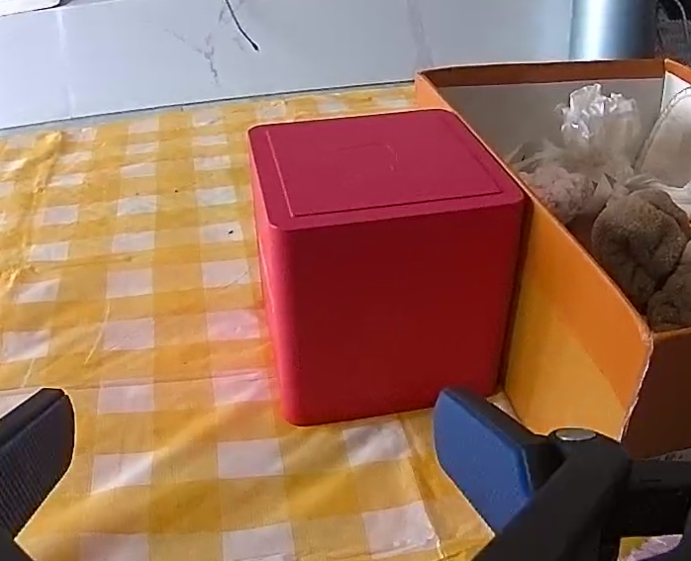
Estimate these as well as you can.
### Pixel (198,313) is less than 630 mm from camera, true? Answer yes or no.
yes

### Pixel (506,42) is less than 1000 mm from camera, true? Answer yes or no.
no

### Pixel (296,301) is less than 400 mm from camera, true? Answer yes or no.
yes

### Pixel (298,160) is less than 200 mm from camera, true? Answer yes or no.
no

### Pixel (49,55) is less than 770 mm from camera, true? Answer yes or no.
no

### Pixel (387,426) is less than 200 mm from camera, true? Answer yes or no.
no

